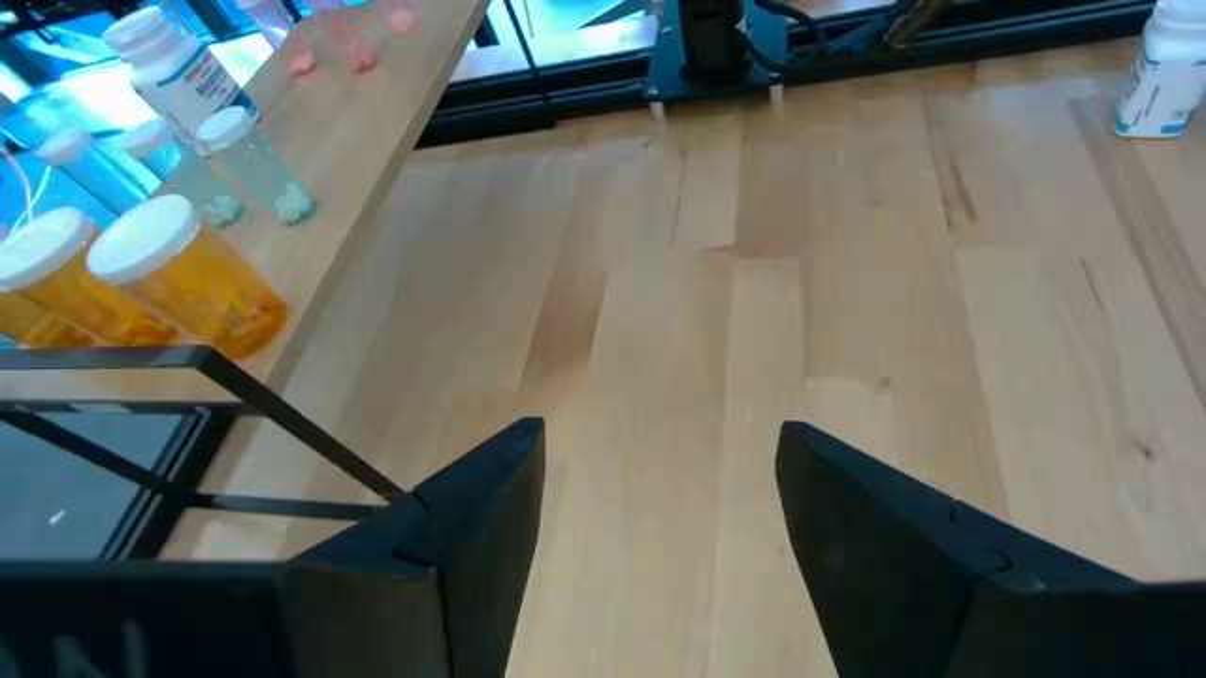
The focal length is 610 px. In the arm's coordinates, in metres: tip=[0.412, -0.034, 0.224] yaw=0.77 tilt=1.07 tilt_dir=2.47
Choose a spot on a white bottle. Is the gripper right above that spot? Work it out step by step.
White bottle: pixel (181, 81)
Going straight down, the gripper lands: below the picture
Gap right in the picture ≈ -0.296 m
Gap up in the picture ≈ 0.324 m
Picture right, in the arm's axes = (cos(yaw), sin(yaw)) = (cos(0.77), sin(0.77)) = (0.718, 0.696)
Picture up, in the arm's axes = (-sin(yaw), cos(yaw)) = (-0.696, 0.718)
Move = gap right × picture right + gap up × picture up = -0.296 × (0.718, 0.696) + 0.324 × (-0.696, 0.718) = (-0.438, 0.027) m
Target = tip + move = (0.412, -0.034) + (-0.438, 0.027) = (-0.026, -0.007) m
Distance to move = √((-0.438)² + 0.027²) = 0.439 m
Lined up (within 0.02 m)? 0.439 ≥ 0.02, so no
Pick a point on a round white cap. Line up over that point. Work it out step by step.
Round white cap: pixel (65, 147)
Going straight down, the gripper lands: below the picture
Gap right in the picture ≈ -0.345 m
Gap up in the picture ≈ 0.263 m
Picture right, in the arm's axes = (cos(yaw), sin(yaw)) = (cos(0.77), sin(0.77)) = (0.718, 0.696)
Picture up, in the arm's axes = (-sin(yaw), cos(yaw)) = (-0.696, 0.718)
Move = gap right × picture right + gap up × picture up = -0.345 × (0.718, 0.696) + 0.263 × (-0.696, 0.718) = (-0.431, -0.051) m
Target = tip + move = (0.412, -0.034) + (-0.431, -0.051) = (-0.019, -0.085) m
Distance to move = √((-0.431)² + (-0.051)²) = 0.434 m
Lined up before moving (within 0.02 m)? 0.434 ≥ 0.02, so no
